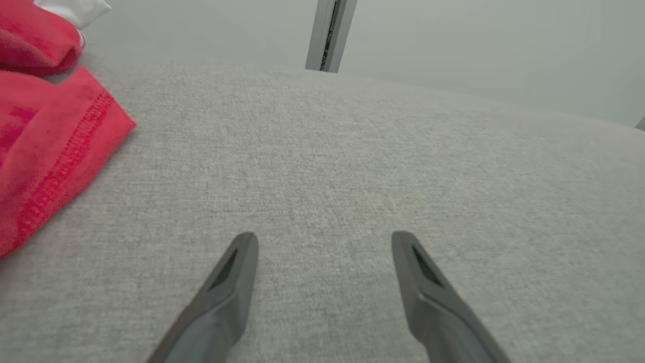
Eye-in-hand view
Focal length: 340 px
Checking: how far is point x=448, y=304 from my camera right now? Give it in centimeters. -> ~7.4 centimeters
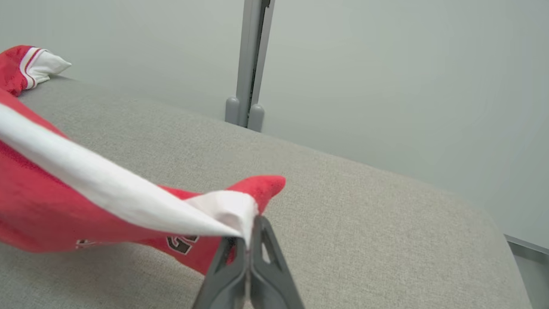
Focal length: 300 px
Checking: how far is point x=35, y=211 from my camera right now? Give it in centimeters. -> ~10.1 centimeters
